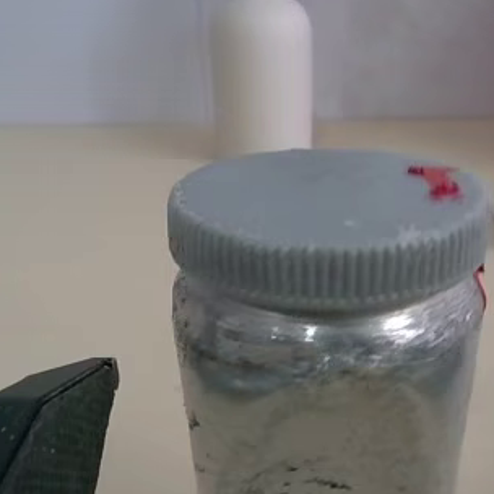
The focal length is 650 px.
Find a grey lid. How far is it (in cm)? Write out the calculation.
Location: (303, 228)
Endpoints: (169, 229), (486, 229)
Apparent span = 486 - 169 = 317 px
Physical span ≈ 4.0 cm
Distance = focal length * physical span / apparent span = 650 * 4.0 / 317 = 8.2 cm
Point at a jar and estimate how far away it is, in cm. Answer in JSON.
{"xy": [329, 307], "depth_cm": 7.6}
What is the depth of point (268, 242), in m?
0.072
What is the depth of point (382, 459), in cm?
8.8
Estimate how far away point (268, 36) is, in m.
0.448
